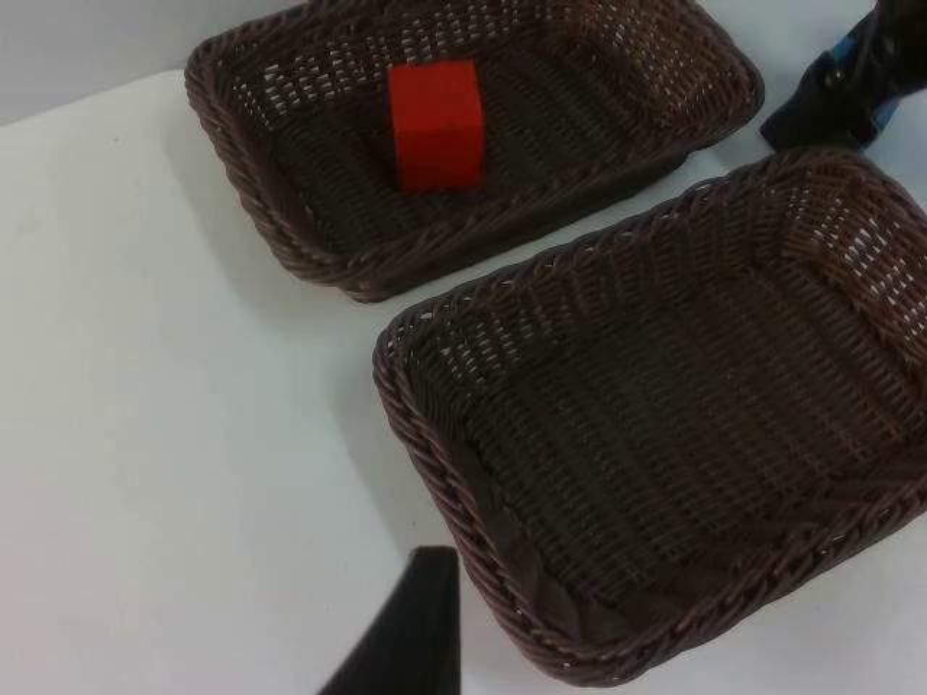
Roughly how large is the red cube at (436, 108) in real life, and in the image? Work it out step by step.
Physical span ≈ 6.9 cm
Edge pixels: (432, 64), (445, 189)
Apparent span = sqrt((445 - 432)^2 + (189 - 64)^2) = 126 px
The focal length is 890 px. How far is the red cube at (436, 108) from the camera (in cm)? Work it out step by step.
Distance from the camera = focal length * physical span / apparent span = 890 * 6.9 / 126 = 48.7 cm
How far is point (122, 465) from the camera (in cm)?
45.5
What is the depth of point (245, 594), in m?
0.422
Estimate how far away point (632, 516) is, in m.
0.430
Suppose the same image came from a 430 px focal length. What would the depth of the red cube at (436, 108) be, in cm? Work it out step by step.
Distance from the camera = focal length * physical span / apparent span = 430 * 6.9 / 126 = 23.5 cm
